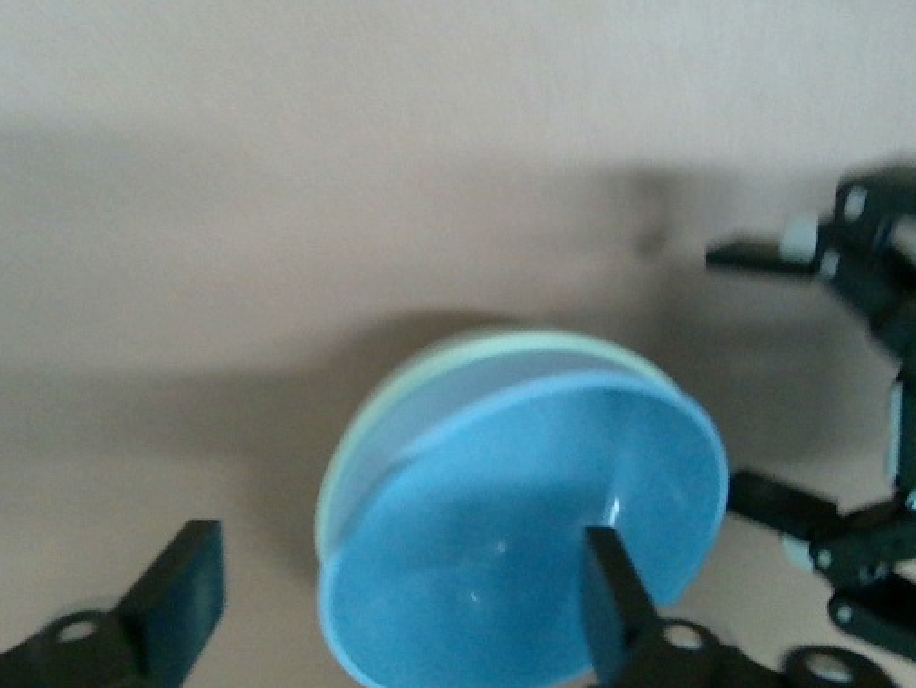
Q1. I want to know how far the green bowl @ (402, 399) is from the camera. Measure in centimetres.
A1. 19.9

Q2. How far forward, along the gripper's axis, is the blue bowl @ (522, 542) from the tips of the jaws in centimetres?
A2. 8.6

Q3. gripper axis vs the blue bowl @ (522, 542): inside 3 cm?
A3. No

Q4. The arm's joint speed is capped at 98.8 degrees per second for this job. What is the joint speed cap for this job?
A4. The joint speed cap is 98.8 degrees per second.

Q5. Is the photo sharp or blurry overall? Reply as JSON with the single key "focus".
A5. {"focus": "blurry"}

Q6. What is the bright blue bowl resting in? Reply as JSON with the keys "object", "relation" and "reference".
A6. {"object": "bright blue bowl", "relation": "in", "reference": "pale green-rimmed bowl"}

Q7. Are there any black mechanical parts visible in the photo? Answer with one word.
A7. Yes

